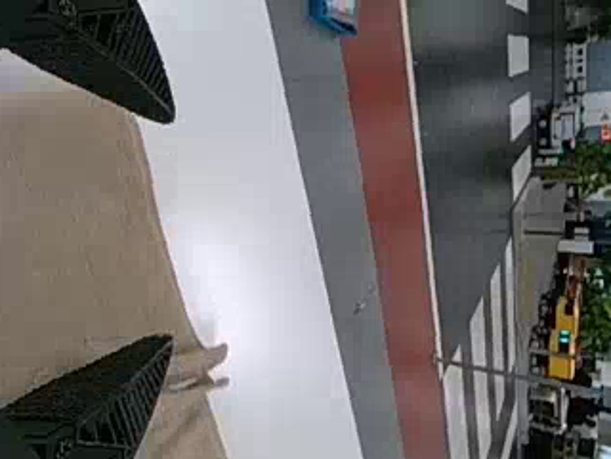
1. How far back from the lens is point column 543, row 394?
About 6.61m.
2. How far is the towel seen at column 75, row 220 from me, looking through this camera?
About 0.30m.
3. what is distance between point column 163, row 186 and the towel seen at column 75, row 220
About 0.09m.
4. How far is point column 543, row 394 to point column 537, row 215?
About 3.02m.
5. Point column 592, row 77 and point column 495, row 180: distance?
About 8.83m.
6. Which is closer to where the photo was taken from, point column 346, row 37 or point column 495, row 180?
Point column 346, row 37.
7. What depth would a depth sensor at the camera report for point column 163, row 186?
About 0.37m.
8. Is point column 537, row 215 less than 10m out from the lens? (yes/no)
Yes.
